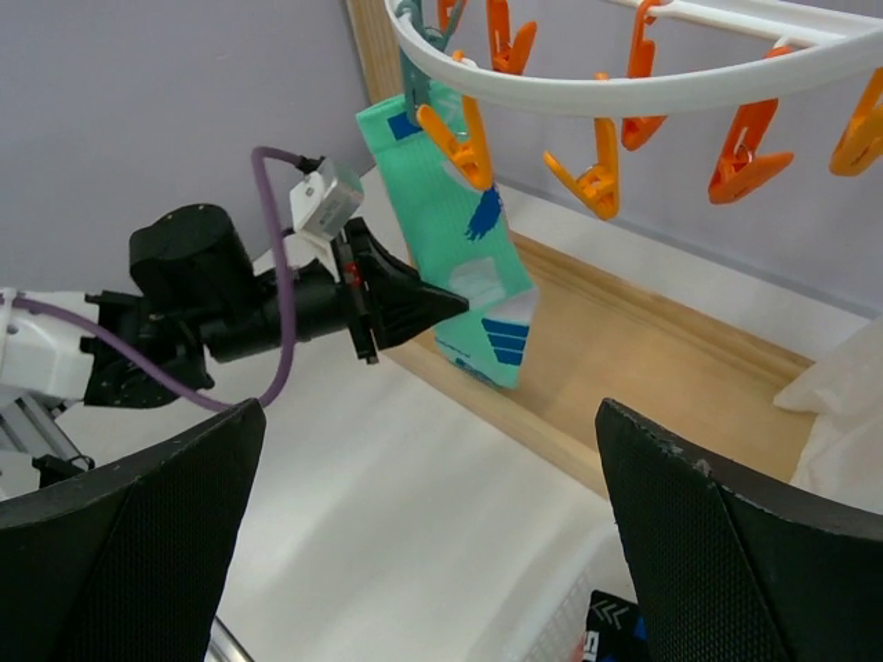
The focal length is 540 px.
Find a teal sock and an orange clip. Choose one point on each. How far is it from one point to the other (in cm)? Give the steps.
Teal sock: pixel (455, 231), depth ≈ 41.8 cm
Orange clip: pixel (511, 54), depth ≈ 32.1 cm
Difference across the image ≈ 9.3 cm
Depth difference = 41.8 - 32.1 = 9.7 cm
Distance = √(difference across the image² + depth difference²) = √(9.3² + 9.7²) = 13.4 cm
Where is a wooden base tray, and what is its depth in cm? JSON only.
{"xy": [609, 338], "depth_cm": 66.7}
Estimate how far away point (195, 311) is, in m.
0.376
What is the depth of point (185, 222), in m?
0.354
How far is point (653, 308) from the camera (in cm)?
64.6
